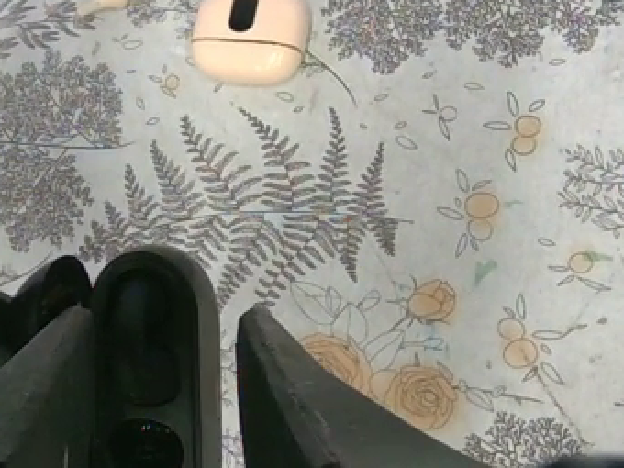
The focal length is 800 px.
Q: What distance is the surface at (549, 245) from the camera at in cm? Roughly is fine. Say it as you would aloud.
A: Thirty-three centimetres
Q: Distance of the surface at (105, 272) from the lens in cm? Roughly is fine. Say it as you would aloud.
A: Sixteen centimetres
Q: does the surface at (101, 28) sit closer to the lens than the surface at (41, 424) does
Reply YES or NO.
A: NO
Q: Where along the depth axis is the surface at (349, 112), counting from the camera in cm? Roughly is fine. Say it as you would aloud.
A: Thirty-six centimetres
Q: Give the depth of the surface at (456, 50) relative to the camera. Use cm. Roughly is fine. Say it as you would aloud.
A: Thirty-five centimetres
Q: How far away does the surface at (402, 215) sit from the point where this was shot in cm? Roughly is fine. Say it as you would aloud.
A: Thirty-five centimetres
Q: Calculate the distance from the surface at (101, 28) to the surface at (41, 424). Use cm. Roughly is fine. Say it as you would aloud.
A: Thirty-four centimetres
